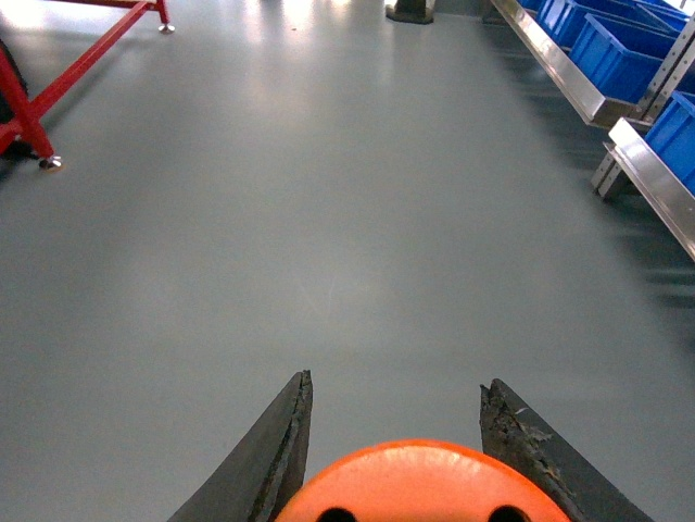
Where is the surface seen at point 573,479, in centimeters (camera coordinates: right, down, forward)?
(3.4, 3.2, 6.7)

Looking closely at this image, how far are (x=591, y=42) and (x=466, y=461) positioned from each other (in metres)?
2.12

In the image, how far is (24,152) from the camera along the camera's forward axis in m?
1.65

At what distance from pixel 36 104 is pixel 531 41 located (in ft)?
7.08

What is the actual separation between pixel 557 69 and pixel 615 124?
397 millimetres

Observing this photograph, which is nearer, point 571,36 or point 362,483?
point 362,483

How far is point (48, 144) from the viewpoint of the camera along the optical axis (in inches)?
61.61

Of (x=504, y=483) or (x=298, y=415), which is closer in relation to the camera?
(x=504, y=483)

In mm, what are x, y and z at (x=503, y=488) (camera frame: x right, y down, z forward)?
(22, 31, 62)

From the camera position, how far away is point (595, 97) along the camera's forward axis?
5.262ft

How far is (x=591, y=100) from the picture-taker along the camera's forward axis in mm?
1628

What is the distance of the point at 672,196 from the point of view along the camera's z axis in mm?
1254

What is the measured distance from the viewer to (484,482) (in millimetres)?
63

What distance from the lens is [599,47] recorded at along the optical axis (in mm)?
1662

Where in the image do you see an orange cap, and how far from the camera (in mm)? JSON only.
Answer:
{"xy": [418, 483], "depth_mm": 64}

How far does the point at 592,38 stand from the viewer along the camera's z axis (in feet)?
5.62

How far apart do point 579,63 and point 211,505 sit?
2.15 metres

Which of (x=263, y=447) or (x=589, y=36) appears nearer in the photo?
(x=263, y=447)

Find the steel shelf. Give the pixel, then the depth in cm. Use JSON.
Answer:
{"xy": [565, 82], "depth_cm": 179.4}
